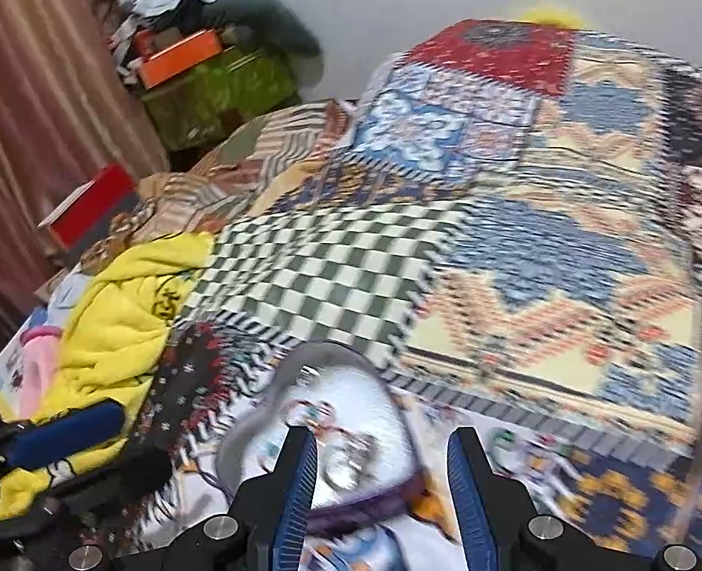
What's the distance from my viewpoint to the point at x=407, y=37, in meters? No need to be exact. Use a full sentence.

The point at x=407, y=37 is at a depth of 1.41 meters.

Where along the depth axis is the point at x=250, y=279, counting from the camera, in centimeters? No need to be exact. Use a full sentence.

From the viewpoint of this photo, the point at x=250, y=279 is 35 centimeters away.

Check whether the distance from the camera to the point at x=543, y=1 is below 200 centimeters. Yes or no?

yes

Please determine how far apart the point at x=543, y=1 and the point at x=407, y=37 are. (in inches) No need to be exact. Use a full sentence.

The real-world distance between the point at x=543, y=1 and the point at x=407, y=37 is approximately 20 inches.

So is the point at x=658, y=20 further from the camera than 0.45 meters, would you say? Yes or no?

yes

